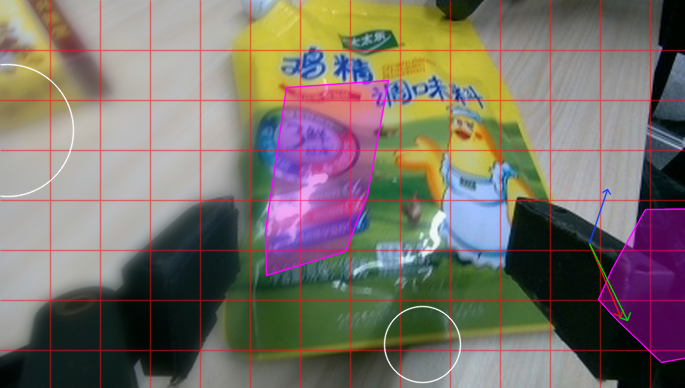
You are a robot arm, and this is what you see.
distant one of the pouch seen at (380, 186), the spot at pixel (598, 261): The pouch seen at (380, 186).
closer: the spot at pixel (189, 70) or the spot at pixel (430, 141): The spot at pixel (430, 141).
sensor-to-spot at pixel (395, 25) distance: 20 cm.
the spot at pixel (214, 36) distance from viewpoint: 20 cm.
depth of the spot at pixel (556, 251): 8 cm.
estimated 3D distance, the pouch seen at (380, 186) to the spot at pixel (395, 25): 12 cm.
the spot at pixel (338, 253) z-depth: 12 cm.
